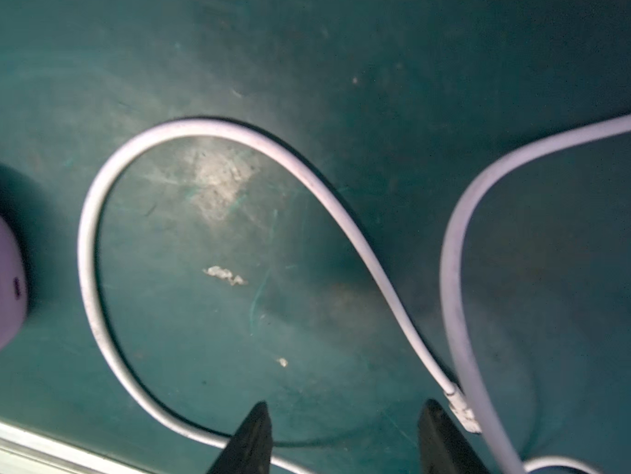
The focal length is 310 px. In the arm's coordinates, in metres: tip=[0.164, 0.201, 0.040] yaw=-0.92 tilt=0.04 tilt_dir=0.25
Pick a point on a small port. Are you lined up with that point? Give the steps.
Small port: pixel (17, 288)
Where the gripper would land: (351, 345)
Gap right in the picture ≈ -0.114 m
Gap up in the picture ≈ 0.030 m
Picture right, in the arm's axes = (cos(yaw), sin(yaw)) = (cos(-0.92), sin(-0.92)) = (0.606, -0.796)
Picture up, in the arm's axes = (-sin(yaw), cos(yaw)) = (0.796, 0.606)
Move = gap right · picture right + gap up · picture up = -0.114 · (0.606, -0.796) + 0.030 · (0.796, 0.606) = (-0.045, 0.109) m
Target = tip + move = (0.164, 0.201) + (-0.045, 0.109) = (0.119, 0.310) m
Distance to move = √((-0.045)² + 0.109²) = 0.118 m
Lined up (within 0.02 m)? 0.118 ≥ 0.02, so no
